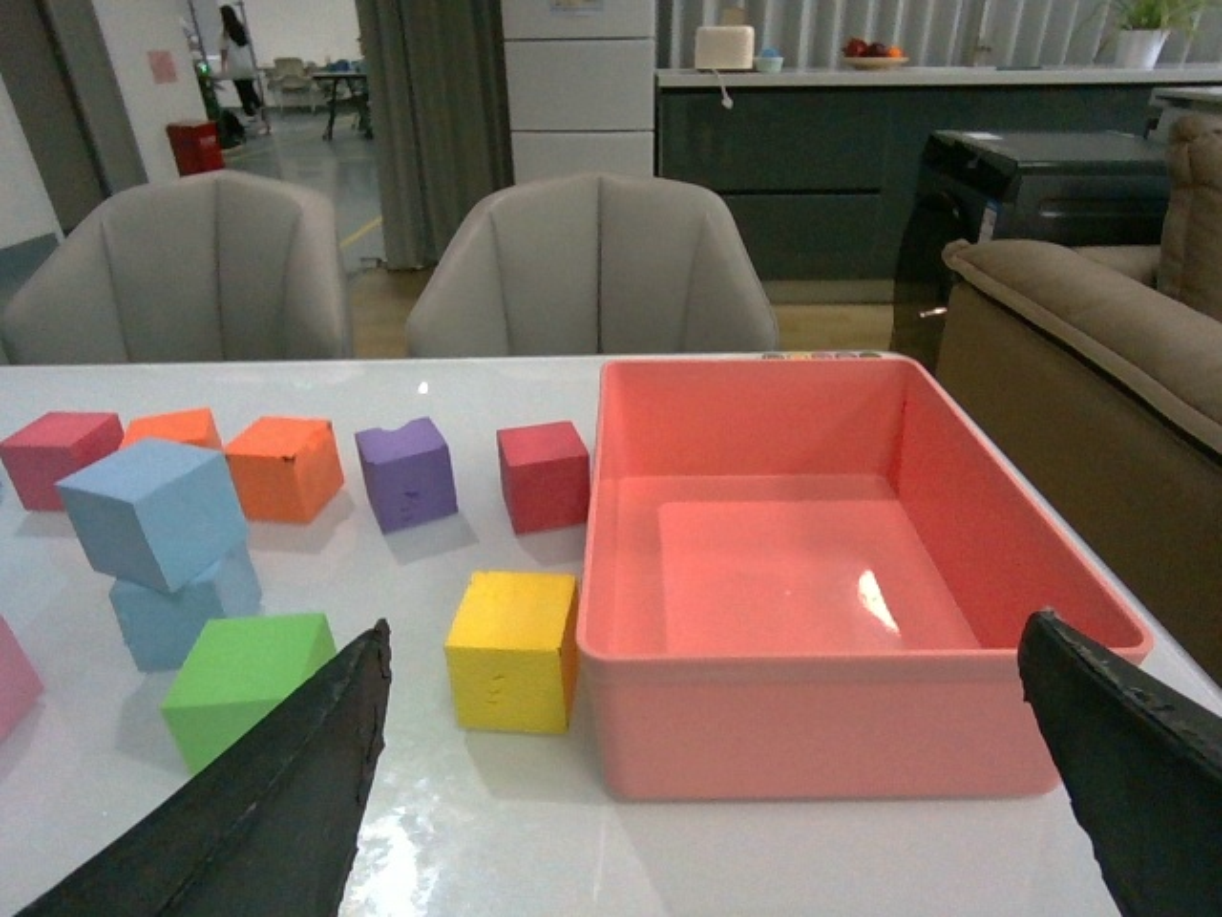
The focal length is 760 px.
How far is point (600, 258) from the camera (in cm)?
106.6
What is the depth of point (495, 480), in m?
0.646
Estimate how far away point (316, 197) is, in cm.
107.0
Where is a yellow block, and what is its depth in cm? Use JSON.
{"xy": [510, 648], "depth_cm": 37.8}
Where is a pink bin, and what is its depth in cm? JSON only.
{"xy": [823, 556], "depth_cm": 54.2}
